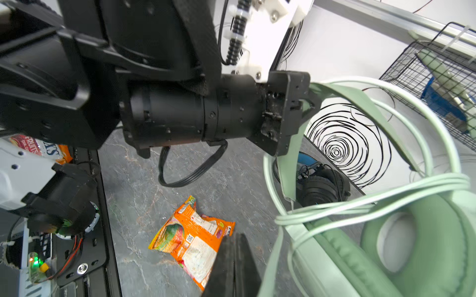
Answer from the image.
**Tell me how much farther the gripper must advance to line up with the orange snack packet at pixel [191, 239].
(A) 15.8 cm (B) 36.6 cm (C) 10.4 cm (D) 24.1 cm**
A

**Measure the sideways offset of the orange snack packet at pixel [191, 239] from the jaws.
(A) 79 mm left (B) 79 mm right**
A

